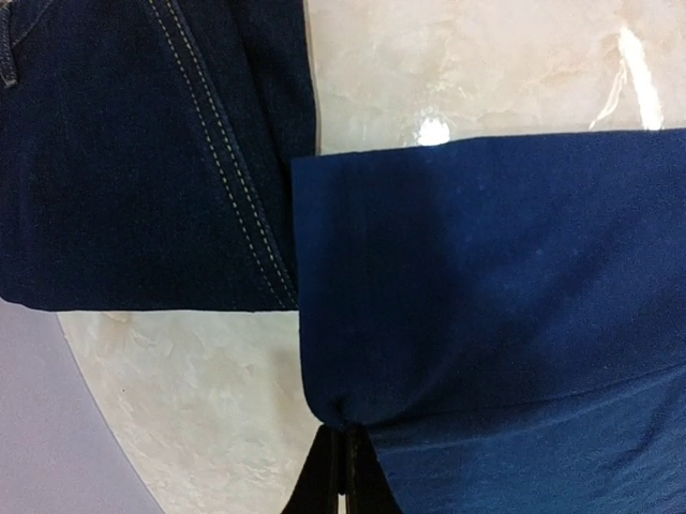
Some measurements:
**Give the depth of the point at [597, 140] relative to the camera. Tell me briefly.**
The distance between the lens and the point at [597, 140] is 12.5 cm.

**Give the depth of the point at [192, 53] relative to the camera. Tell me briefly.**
The distance between the lens and the point at [192, 53] is 11.0 cm.

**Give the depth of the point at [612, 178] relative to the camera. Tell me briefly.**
The distance between the lens and the point at [612, 178] is 12.6 cm.

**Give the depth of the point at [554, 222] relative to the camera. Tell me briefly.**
The distance between the lens and the point at [554, 222] is 13.5 cm.

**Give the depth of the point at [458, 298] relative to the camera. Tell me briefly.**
The distance between the lens and the point at [458, 298] is 14.8 cm.

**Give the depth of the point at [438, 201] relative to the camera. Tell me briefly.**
The distance between the lens and the point at [438, 201] is 14.3 cm.

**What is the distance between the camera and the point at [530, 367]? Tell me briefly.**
The z-distance from the camera to the point at [530, 367] is 14.6 cm.

